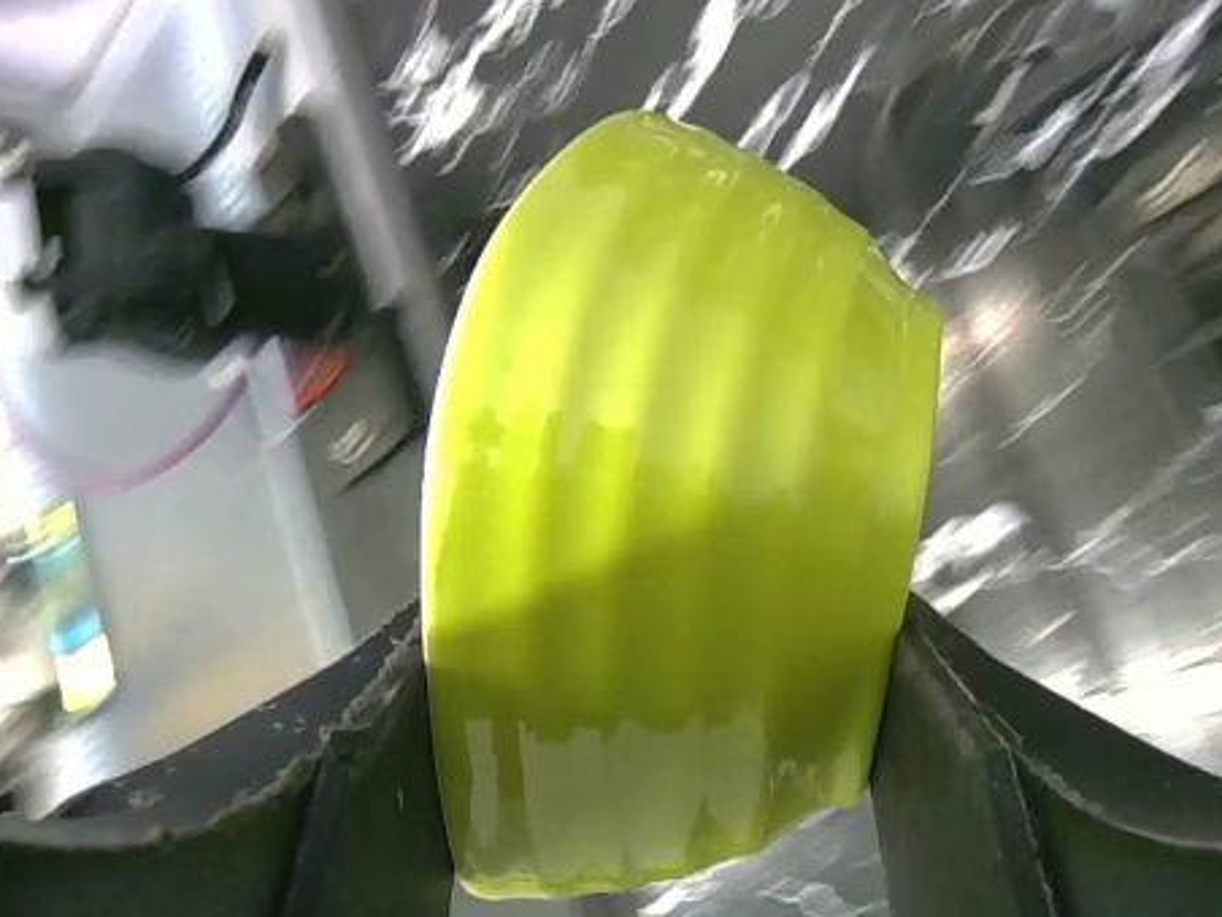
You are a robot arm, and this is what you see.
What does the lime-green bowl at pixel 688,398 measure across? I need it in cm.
5
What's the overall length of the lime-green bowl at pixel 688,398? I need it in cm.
9
